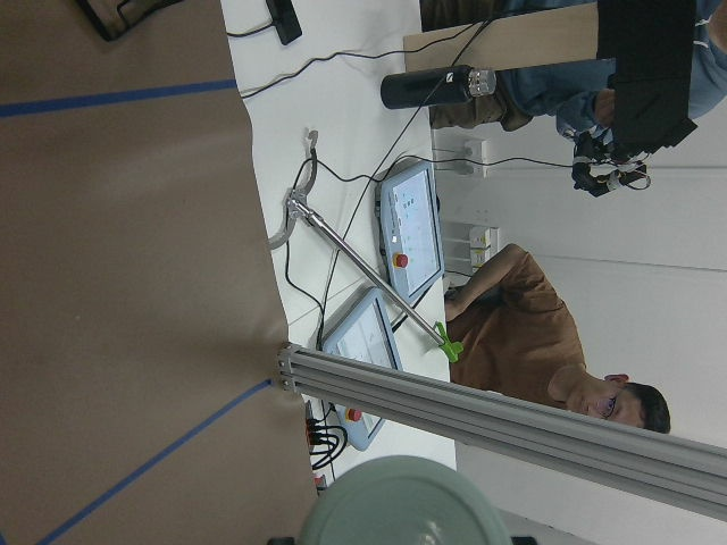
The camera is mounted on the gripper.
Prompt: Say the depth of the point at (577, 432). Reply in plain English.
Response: Along the camera's viewing axis, the point at (577, 432) is 51.7cm out.

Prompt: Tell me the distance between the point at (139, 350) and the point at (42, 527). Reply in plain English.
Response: The vector from the point at (139, 350) to the point at (42, 527) has a length of 19.4cm.

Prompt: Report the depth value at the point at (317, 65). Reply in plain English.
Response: The point at (317, 65) appears at a camera distance of 83.1cm.

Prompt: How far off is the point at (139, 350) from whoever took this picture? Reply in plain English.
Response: Judging by eye, the point at (139, 350) is 57.7cm from the camera.

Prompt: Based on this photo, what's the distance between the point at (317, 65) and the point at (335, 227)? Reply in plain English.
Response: The direct distance between the point at (317, 65) and the point at (335, 227) works out to 26.1cm.

